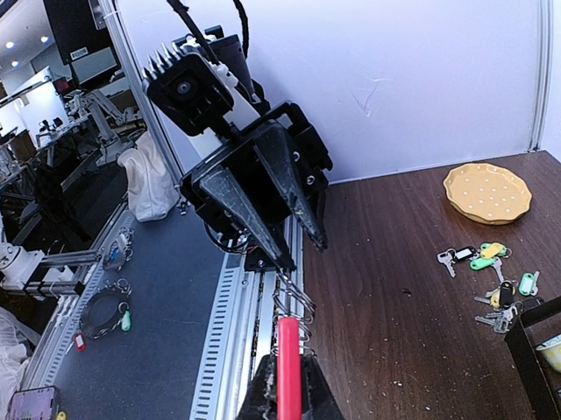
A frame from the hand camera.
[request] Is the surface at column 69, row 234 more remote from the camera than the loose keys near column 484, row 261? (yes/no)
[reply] yes
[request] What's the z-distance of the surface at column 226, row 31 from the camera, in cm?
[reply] 54.4 centimeters
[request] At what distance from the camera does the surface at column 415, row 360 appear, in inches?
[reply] 13.1 inches
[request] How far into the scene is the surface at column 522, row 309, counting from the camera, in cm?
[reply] 32.4 centimeters
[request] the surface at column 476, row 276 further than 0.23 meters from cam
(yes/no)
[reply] yes
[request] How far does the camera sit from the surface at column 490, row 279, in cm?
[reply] 38.7 centimeters
